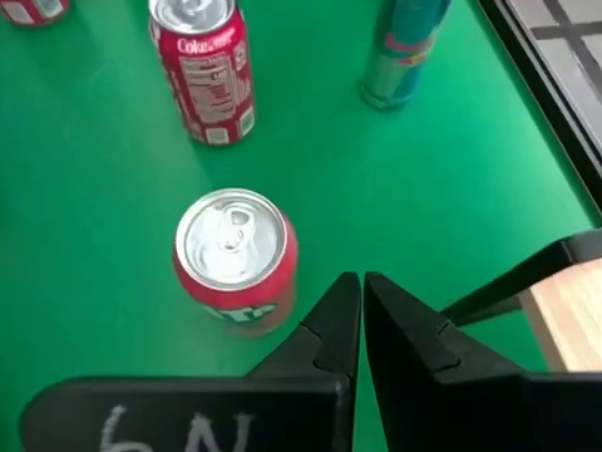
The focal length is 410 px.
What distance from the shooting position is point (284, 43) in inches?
16.50

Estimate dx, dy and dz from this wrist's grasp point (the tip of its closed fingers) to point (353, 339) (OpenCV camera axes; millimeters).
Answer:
(-9, 2, -39)

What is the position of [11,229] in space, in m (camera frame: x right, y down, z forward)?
(-0.226, 0.002, 0.335)

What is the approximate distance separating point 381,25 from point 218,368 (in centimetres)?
28.8

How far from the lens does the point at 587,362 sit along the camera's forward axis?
0.161 m

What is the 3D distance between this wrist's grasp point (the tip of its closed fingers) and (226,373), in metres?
0.220

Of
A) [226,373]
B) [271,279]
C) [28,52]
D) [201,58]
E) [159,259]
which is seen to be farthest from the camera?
[28,52]

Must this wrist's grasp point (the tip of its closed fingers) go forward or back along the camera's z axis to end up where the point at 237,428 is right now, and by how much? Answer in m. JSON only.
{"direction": "back", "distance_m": 0.073}

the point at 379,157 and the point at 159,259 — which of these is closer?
the point at 159,259

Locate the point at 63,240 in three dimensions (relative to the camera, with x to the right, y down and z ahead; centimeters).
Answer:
(-18.5, 1.1, 33.2)

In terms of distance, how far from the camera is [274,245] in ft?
0.675

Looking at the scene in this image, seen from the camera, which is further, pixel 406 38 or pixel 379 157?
pixel 379 157

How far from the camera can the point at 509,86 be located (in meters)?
0.407

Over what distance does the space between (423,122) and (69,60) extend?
34.4 cm

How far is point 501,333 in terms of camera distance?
31.2 centimetres

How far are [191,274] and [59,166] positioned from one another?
231mm

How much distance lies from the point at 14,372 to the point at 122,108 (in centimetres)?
22.9

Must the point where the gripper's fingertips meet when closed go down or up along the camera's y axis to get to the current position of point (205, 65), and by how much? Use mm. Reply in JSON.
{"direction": "up", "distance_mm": 124}

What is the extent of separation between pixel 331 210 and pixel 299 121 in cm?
9.5

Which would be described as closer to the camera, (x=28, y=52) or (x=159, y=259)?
(x=159, y=259)

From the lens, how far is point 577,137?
36.6 cm

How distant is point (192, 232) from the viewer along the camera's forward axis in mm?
206

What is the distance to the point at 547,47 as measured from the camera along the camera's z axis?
5.115ft

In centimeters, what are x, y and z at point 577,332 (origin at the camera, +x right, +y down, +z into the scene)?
(11.9, 4.5, 16.6)

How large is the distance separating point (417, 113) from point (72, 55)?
1.107 feet

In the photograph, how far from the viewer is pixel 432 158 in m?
0.371

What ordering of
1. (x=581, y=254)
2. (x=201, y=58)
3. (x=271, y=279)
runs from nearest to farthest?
1. (x=581, y=254)
2. (x=271, y=279)
3. (x=201, y=58)
